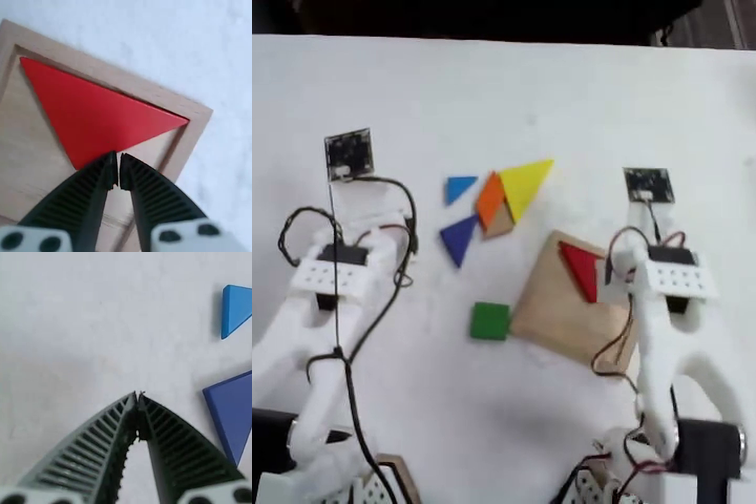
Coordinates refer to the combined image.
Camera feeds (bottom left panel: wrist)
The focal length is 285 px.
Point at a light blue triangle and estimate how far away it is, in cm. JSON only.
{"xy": [242, 308], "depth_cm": 17.4}
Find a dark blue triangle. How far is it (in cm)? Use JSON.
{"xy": [239, 405], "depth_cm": 16.4}
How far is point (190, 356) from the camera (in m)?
0.172
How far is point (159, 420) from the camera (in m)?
0.108
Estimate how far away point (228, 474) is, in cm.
8.3
